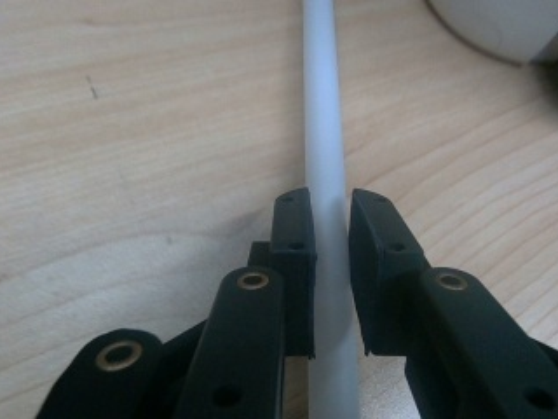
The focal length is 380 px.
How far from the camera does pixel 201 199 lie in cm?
12.4

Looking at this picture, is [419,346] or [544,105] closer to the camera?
[419,346]

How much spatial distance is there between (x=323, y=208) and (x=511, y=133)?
0.323 feet

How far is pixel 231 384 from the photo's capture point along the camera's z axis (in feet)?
0.165

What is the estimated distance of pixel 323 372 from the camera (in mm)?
83

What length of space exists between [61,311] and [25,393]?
0.81 inches

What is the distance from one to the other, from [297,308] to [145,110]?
0.316 feet

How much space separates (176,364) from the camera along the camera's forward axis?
65 millimetres

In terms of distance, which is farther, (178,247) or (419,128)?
(419,128)

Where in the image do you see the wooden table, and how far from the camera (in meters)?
(100,157), 0.128 meters

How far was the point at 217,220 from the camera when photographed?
12.1cm

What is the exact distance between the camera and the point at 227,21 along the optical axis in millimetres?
162

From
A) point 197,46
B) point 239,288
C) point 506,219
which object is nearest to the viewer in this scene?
point 239,288

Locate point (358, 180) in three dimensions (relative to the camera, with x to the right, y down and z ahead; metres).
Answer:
(0.028, -0.010, 0.131)

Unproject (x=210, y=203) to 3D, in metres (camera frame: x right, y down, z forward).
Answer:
(-0.022, -0.002, 0.123)

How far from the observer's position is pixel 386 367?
0.316 feet

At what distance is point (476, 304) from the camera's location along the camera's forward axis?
6.3 cm

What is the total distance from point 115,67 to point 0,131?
1.77 inches

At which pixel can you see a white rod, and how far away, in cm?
[325,149], 10.8 cm
